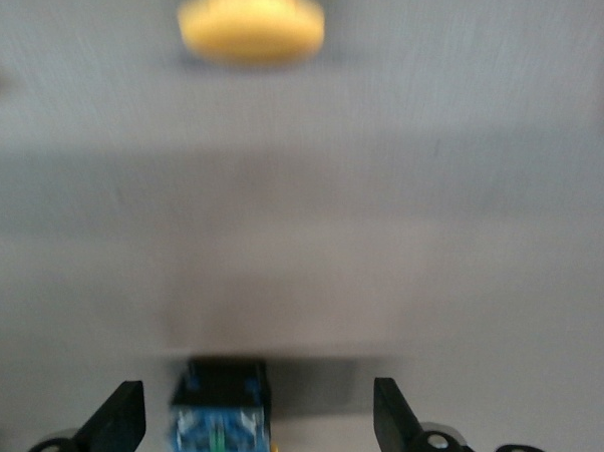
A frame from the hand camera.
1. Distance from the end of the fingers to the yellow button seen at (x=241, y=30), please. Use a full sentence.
The gap between the jaw tips and the yellow button seen at (x=241, y=30) is about 13.3 cm.
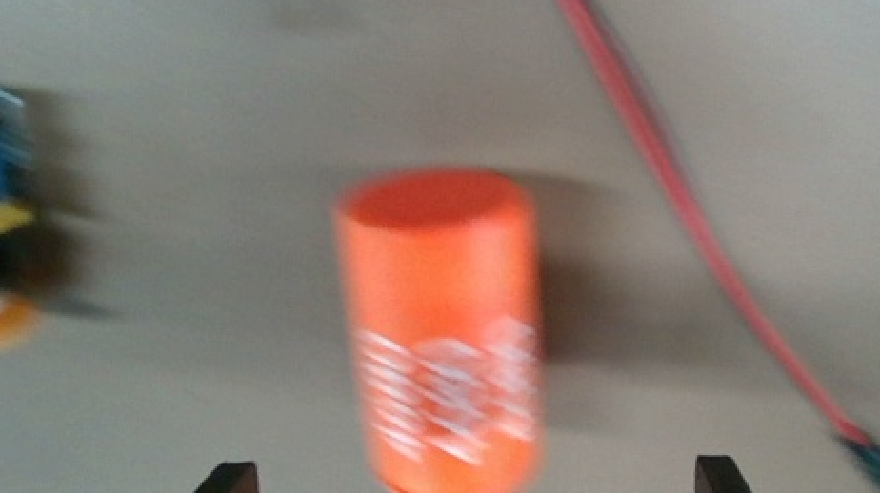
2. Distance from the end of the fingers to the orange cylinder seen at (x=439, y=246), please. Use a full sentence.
The gap between the jaw tips and the orange cylinder seen at (x=439, y=246) is about 5.2 cm.
